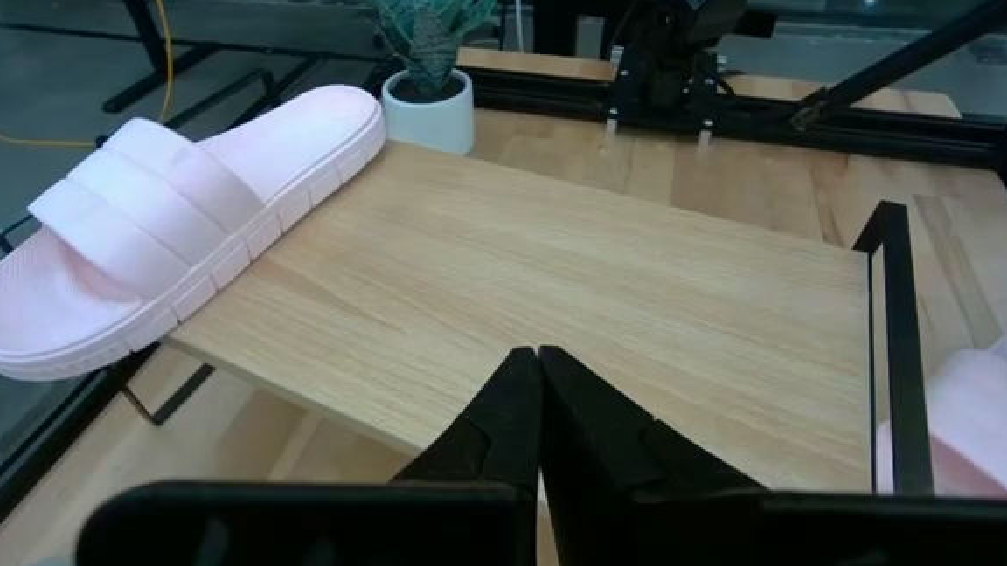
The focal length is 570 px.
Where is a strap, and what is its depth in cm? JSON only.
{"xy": [145, 142], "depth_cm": 28.1}
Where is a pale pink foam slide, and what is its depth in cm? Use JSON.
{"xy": [165, 212], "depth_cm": 26.7}
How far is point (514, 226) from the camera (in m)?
0.332
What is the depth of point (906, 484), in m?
0.187
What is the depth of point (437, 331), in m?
0.275
